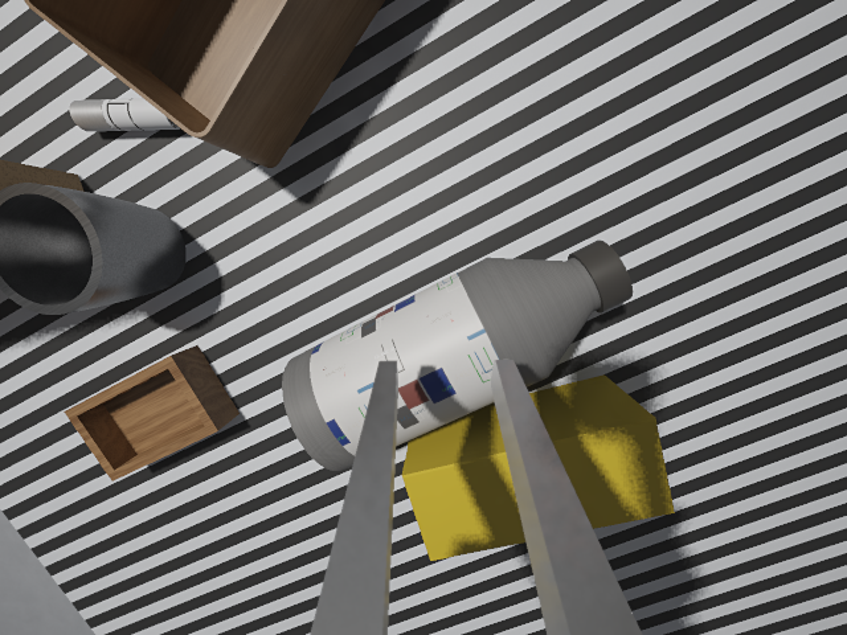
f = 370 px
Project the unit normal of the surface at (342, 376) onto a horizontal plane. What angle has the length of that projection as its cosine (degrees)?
58°
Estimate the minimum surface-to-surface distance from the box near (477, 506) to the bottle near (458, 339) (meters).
0.007 m
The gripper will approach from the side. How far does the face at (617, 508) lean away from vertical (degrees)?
90°
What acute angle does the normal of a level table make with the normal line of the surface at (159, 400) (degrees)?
0°
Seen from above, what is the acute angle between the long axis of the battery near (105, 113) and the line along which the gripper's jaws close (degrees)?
0°
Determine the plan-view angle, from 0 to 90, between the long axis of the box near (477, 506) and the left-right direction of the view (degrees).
17°
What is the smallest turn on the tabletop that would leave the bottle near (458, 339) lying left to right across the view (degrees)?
28°
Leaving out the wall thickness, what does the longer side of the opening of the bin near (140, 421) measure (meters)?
0.065 m
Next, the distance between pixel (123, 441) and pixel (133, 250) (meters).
0.131 m
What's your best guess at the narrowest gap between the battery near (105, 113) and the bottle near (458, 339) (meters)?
0.132 m
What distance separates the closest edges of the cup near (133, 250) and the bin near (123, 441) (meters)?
0.034 m
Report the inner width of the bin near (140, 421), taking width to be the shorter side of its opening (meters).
0.037 m
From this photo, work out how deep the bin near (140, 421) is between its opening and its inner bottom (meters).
0.016 m
